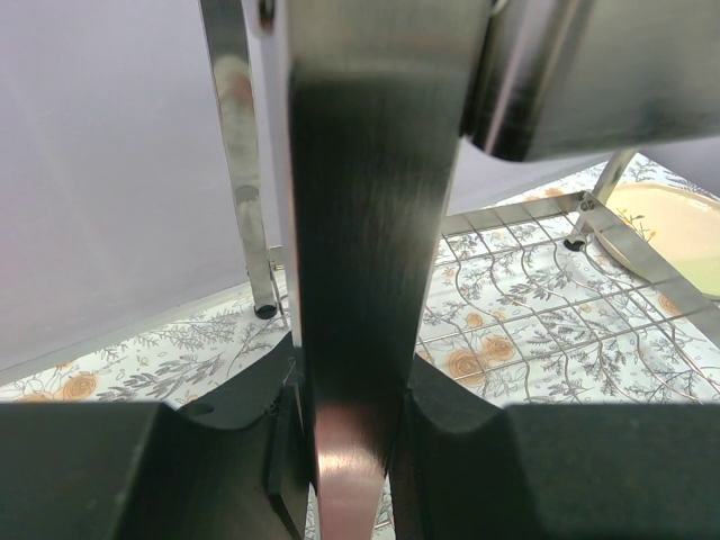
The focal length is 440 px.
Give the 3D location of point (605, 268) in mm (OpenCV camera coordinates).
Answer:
(300, -7, 515)

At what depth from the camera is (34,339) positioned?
0.405 meters

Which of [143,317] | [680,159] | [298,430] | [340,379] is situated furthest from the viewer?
[680,159]

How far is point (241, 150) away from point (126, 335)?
259 millimetres

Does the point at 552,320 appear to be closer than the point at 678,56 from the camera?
No

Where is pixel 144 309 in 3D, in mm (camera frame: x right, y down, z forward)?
(-209, 36, 445)

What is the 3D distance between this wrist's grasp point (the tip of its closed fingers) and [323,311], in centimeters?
8.6

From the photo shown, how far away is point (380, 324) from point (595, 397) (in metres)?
0.412

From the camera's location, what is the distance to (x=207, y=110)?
14.18 inches

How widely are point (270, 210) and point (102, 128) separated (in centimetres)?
16.2

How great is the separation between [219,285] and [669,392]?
45.4 centimetres

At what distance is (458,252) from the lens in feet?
1.725

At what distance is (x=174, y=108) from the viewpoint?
0.346 meters

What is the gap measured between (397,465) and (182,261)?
397mm

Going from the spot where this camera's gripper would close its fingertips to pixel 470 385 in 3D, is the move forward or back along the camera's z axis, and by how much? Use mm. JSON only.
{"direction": "forward", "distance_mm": 255}

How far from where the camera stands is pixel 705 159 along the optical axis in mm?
657

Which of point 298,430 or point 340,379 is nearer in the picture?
point 340,379

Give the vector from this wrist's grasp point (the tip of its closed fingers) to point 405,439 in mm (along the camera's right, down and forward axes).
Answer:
(10, 10, -76)

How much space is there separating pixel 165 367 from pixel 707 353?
52.9cm

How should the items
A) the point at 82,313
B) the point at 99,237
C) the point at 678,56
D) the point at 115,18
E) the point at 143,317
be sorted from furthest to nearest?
the point at 143,317
the point at 82,313
the point at 99,237
the point at 115,18
the point at 678,56

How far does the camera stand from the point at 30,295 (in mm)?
381

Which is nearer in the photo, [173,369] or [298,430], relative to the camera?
[298,430]

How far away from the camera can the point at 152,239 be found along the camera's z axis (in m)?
0.408

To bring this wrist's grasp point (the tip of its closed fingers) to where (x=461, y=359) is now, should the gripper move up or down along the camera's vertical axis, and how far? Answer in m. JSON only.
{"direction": "down", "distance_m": 0.064}

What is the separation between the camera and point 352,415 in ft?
0.276

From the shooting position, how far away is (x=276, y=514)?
7.5 cm

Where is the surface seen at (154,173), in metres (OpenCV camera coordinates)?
(-0.166, -0.085, 0.372)
